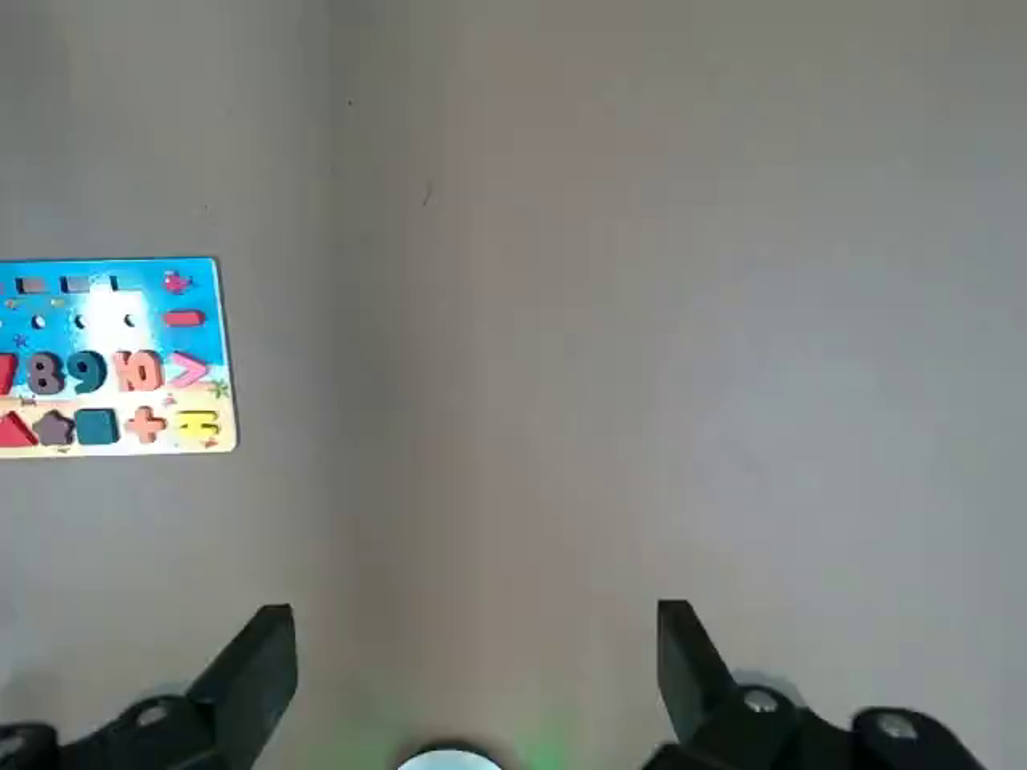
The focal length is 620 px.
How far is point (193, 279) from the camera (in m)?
0.55
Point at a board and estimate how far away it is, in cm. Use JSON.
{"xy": [113, 358], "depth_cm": 55.7}
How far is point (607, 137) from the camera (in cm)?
53.2
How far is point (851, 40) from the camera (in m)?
0.52
